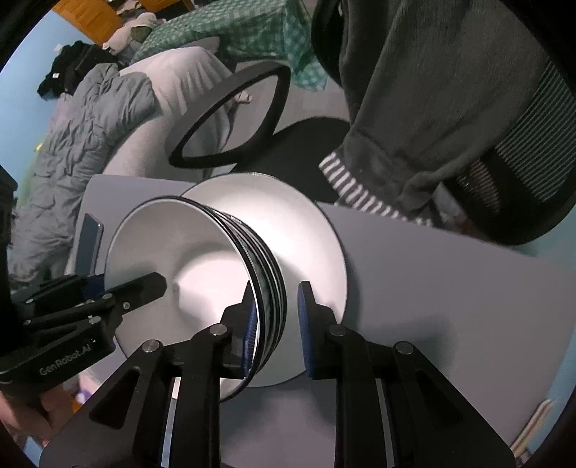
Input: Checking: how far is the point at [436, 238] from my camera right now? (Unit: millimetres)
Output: 165 millimetres
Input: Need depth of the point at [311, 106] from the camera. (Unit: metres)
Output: 0.924 metres
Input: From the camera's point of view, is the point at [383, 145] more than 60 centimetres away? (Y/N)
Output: N
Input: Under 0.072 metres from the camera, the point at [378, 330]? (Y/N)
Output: N
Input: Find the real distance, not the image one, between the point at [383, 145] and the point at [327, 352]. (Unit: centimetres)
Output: 36.4 centimetres
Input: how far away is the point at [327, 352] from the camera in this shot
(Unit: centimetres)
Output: 7.0 centimetres
